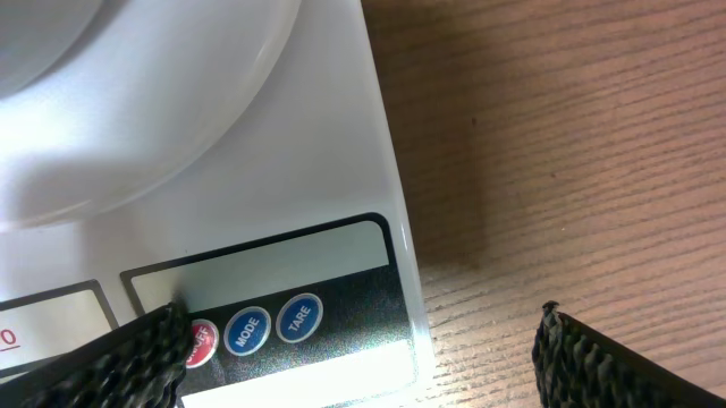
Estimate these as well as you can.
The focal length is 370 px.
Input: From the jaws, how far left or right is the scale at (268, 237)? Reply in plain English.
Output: The side offset from the fingertips to the scale works out to 1 inch to the left.
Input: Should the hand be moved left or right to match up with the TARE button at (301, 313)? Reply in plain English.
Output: Aligning the TCP with the TARE button at (301, 313) requires a shift to the left.
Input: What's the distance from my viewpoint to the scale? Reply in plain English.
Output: The camera is separated from the scale by 4 inches.
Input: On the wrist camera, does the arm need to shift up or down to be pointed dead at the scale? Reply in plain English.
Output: To face the scale head-on, the arm should shift in its camera frame up.
